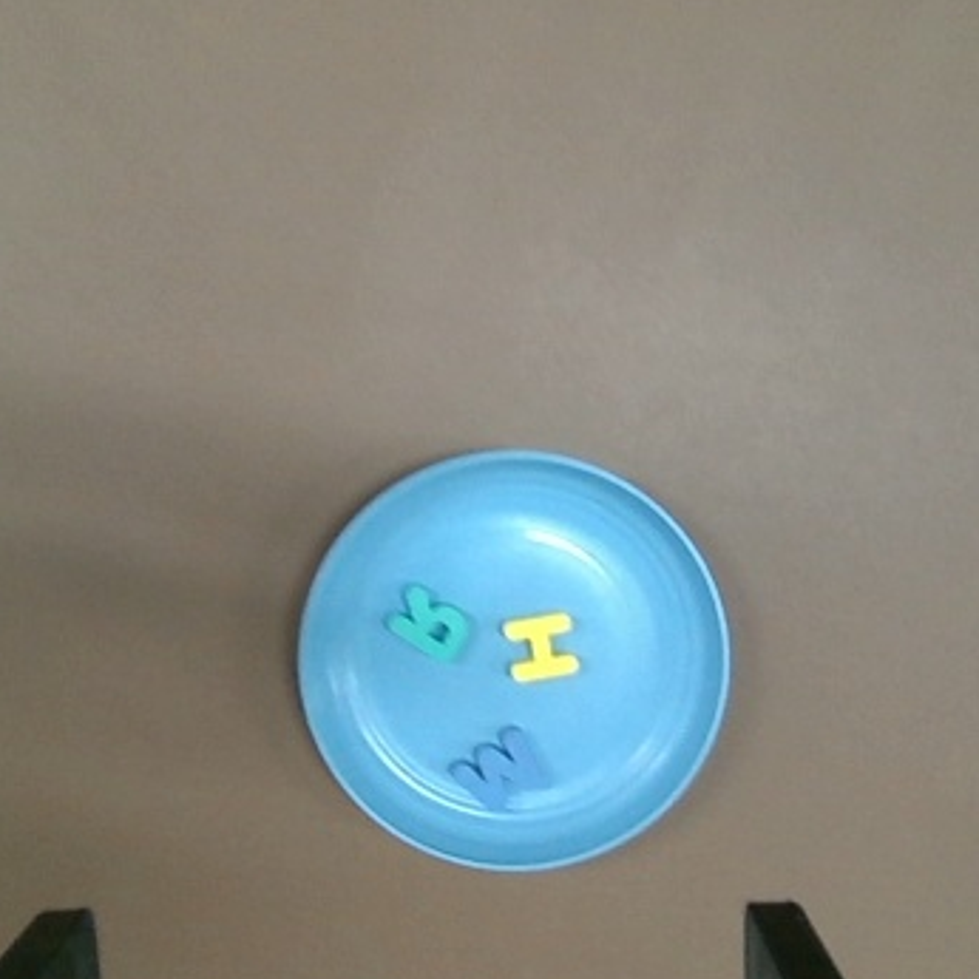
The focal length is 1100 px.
Sideways, where's the blue plate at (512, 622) compared to the fingertips, in cm? Answer in JSON. Count right as positive.
Answer:
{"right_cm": 2.1}
How far in front of the end effector tip, along its axis, is the blue plate, in cm? Answer in JSON.
Answer:
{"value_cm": 35.3}
